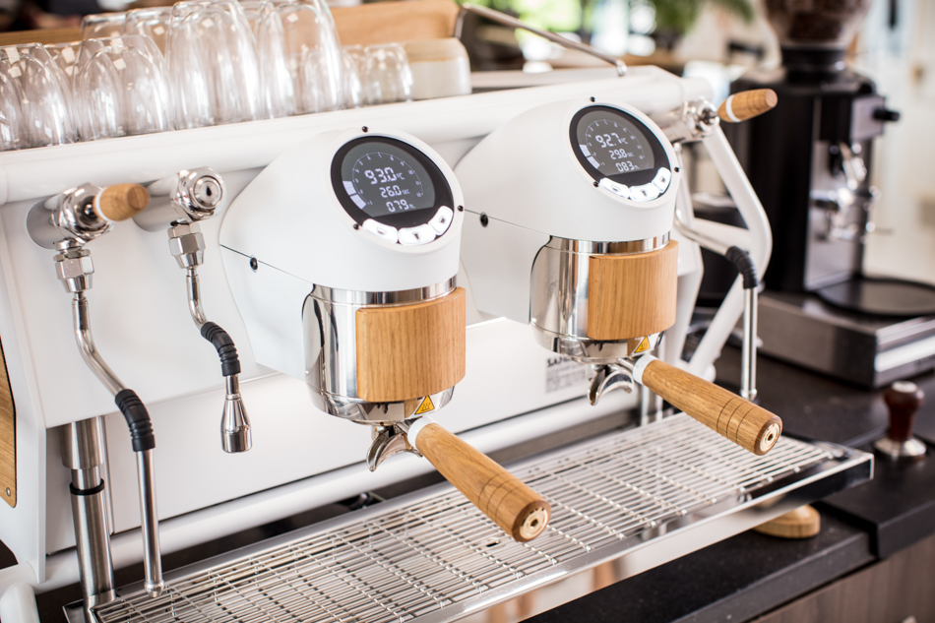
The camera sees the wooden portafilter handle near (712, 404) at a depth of 101.6 cm.
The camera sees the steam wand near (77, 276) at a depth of 93.0 cm.
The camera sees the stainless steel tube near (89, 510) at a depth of 104.2 cm.
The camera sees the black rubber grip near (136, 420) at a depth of 90.1 cm.
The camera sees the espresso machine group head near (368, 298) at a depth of 91.4 cm.
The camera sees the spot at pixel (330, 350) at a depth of 94.3 cm.
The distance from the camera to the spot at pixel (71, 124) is 102.4 cm.
